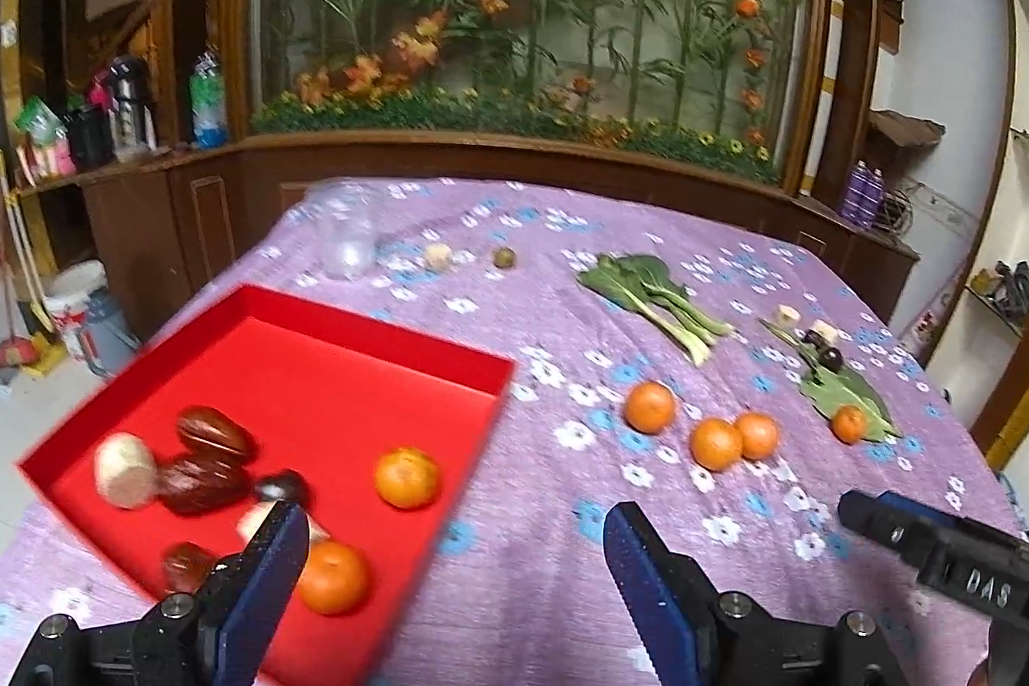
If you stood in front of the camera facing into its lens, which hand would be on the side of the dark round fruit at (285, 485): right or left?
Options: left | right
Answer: right
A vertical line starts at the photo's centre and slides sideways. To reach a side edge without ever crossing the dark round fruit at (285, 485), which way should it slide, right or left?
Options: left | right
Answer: right
